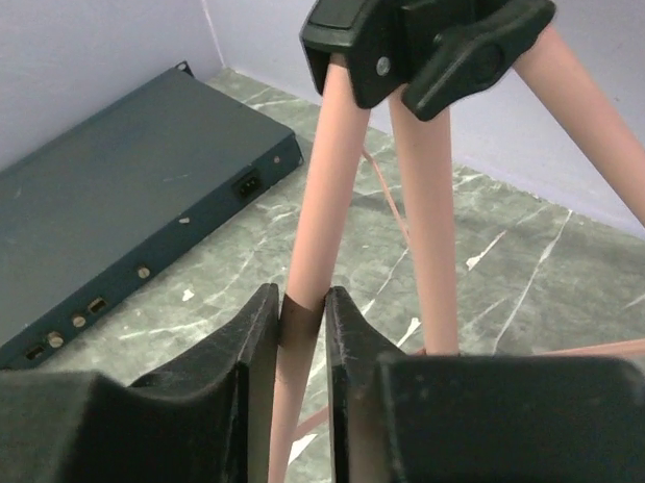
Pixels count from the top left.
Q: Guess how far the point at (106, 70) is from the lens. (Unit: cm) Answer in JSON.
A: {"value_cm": 61.0}
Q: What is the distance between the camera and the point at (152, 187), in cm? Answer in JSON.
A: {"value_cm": 46.1}
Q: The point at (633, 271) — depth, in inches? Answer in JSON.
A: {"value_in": 12.9}
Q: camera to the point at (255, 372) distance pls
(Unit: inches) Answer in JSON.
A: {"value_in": 3.3}
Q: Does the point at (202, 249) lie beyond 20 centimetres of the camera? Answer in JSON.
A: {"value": true}
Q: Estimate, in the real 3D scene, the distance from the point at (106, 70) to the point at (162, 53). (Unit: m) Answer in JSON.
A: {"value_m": 0.083}
